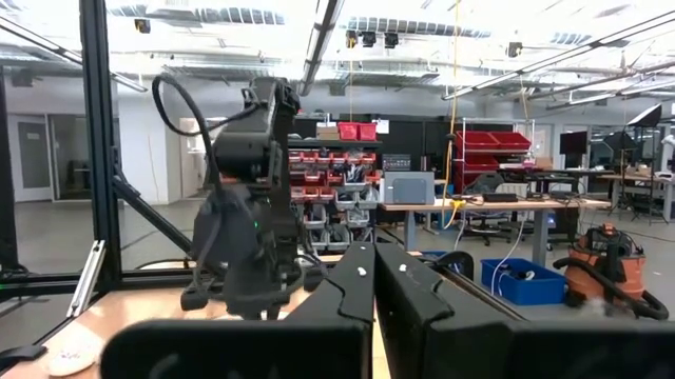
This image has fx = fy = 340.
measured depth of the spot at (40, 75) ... 4.49 m.
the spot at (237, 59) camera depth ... 4.63 m.
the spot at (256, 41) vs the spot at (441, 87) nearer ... The spot at (256, 41).
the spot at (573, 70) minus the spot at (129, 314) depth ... 4.14 m.
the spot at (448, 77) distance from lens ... 4.97 m.
